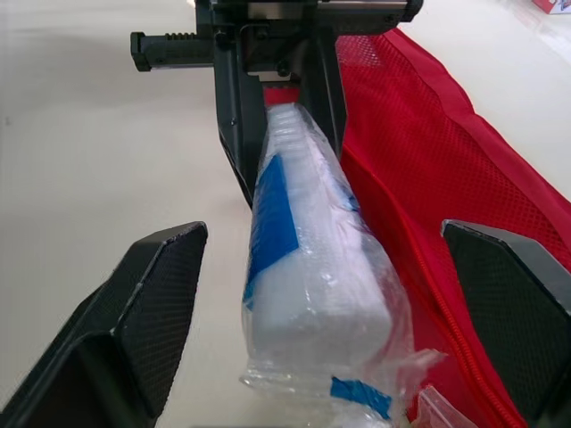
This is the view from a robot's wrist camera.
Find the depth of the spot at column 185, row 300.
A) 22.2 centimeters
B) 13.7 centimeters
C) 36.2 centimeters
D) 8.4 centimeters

D)

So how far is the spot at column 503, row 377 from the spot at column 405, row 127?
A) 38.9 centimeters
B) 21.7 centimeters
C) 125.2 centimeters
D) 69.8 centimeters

B)

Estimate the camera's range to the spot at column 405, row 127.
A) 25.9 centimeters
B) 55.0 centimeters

A)

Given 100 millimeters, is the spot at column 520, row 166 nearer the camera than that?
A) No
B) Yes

A)

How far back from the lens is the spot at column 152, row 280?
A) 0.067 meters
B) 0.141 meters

A)

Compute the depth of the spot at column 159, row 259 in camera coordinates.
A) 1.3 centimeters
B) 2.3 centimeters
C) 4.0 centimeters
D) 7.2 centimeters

D)

